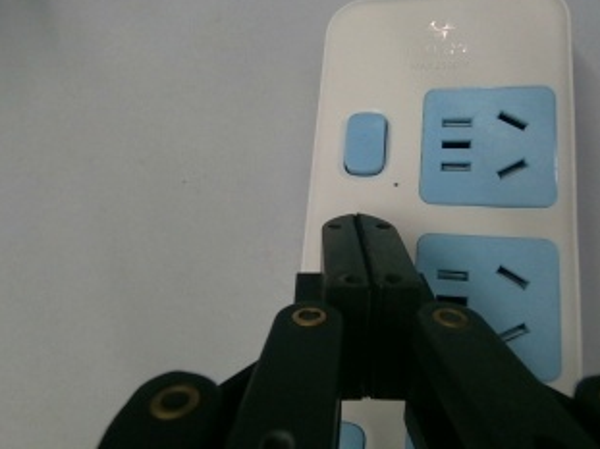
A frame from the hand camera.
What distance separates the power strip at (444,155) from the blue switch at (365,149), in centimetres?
2.2 centimetres.
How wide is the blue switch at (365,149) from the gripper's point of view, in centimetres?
1.1 centimetres.
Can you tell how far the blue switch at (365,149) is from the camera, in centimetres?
12.0 centimetres.
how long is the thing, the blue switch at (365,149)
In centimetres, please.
1.9 centimetres.
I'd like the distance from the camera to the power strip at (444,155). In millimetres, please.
114 millimetres.
